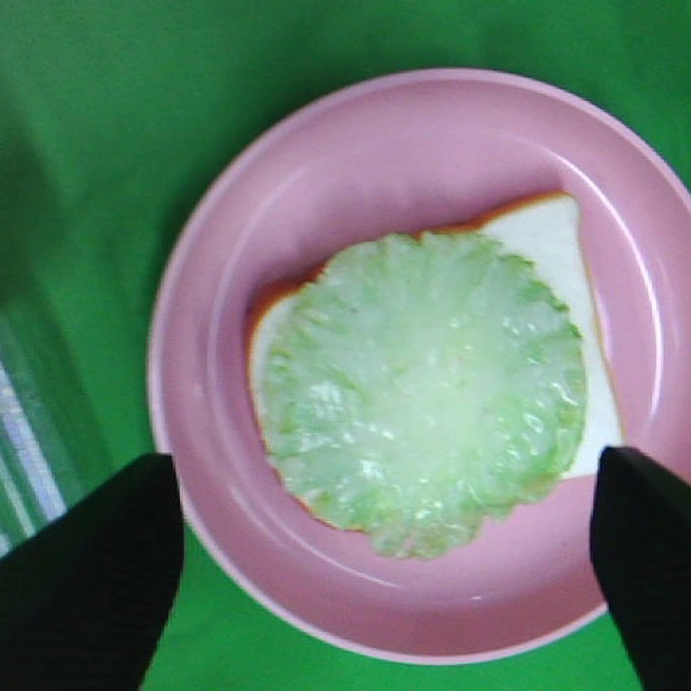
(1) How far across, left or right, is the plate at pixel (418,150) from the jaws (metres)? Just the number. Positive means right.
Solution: 0.014
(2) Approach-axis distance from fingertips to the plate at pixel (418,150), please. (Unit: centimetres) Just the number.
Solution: 15.5
